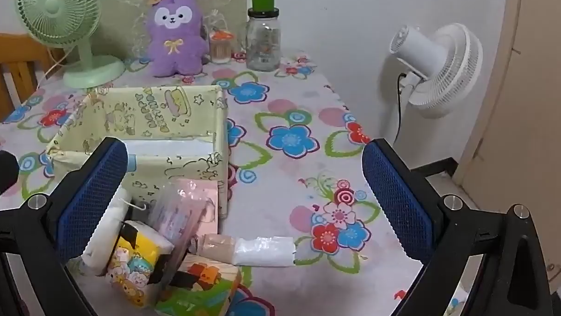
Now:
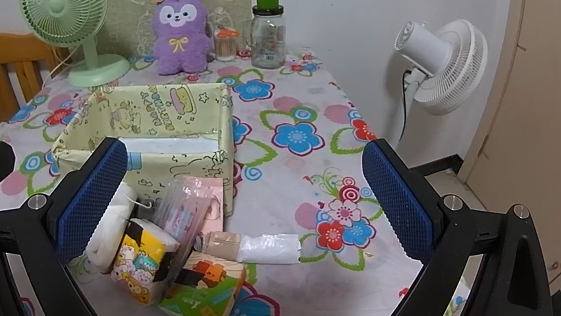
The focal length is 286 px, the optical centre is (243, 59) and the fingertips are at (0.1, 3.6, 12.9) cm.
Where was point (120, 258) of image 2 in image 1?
[115, 260]
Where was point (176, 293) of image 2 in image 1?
[171, 296]
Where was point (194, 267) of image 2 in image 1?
[189, 270]
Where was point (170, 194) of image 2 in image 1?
[165, 197]
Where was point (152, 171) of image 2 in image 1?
[147, 173]
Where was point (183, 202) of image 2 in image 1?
[177, 204]
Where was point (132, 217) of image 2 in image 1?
[127, 219]
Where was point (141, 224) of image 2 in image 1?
[135, 226]
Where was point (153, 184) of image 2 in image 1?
[148, 186]
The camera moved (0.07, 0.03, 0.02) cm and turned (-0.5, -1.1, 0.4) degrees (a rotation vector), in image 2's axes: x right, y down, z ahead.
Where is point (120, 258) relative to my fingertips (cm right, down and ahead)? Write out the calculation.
In image 1: (115, 260)
Lens distortion: too large to triangulate
Estimated depth ≈ 19.5 cm
Right of the camera ≈ -11.1 cm
Down from the camera ≈ 18.0 cm
Offset = (right, down, depth) - fingertips = (-11.1, 18.0, 19.5) - (0.1, 3.6, 12.9) = (-11.2, 14.4, 6.6) cm
If I closed now, would that point be between the fingertips? no
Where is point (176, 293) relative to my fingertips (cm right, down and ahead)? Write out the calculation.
In image 1: (171, 296)
Lens distortion: too large to triangulate
Estimated depth ≈ 17.9 cm
Right of the camera ≈ -5.8 cm
Down from the camera ≈ 20.1 cm
Offset = (right, down, depth) - fingertips = (-5.8, 20.1, 17.9) - (0.1, 3.6, 12.9) = (-5.9, 16.5, 5.0) cm
If I closed now, would that point be between the fingertips? no
